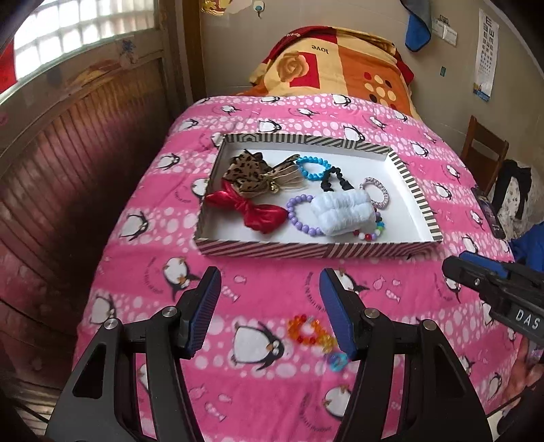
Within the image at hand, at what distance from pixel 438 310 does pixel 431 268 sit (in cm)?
6.6

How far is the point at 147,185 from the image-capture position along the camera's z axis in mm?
306

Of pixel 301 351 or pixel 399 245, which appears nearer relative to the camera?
pixel 301 351

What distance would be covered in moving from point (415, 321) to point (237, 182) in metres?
0.289

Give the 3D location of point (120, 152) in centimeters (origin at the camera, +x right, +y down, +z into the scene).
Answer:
(-35.8, -16.9, 39.3)

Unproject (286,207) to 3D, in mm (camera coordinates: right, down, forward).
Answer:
(23, -20, 289)

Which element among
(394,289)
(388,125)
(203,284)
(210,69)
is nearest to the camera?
(203,284)

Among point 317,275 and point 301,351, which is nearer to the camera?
point 301,351

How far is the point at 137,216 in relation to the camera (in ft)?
0.884

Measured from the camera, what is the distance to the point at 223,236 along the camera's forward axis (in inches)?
10.13

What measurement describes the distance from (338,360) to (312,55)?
0.740m

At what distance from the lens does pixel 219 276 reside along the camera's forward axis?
11.5cm

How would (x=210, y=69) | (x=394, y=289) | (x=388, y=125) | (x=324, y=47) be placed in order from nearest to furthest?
1. (x=394, y=289)
2. (x=388, y=125)
3. (x=324, y=47)
4. (x=210, y=69)

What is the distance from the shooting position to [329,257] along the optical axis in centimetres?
24.1

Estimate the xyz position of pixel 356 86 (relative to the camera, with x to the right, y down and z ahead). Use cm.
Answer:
(26.5, -41.3, 49.6)

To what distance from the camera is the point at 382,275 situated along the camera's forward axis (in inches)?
9.05

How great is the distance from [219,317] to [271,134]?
0.303 m

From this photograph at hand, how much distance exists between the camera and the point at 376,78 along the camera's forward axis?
495 mm

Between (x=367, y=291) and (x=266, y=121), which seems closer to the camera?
(x=367, y=291)

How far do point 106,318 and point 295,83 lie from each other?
0.668m

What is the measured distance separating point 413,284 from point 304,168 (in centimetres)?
25.3

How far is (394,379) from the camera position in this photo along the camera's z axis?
14.9 cm

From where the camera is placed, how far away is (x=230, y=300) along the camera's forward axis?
0.693ft
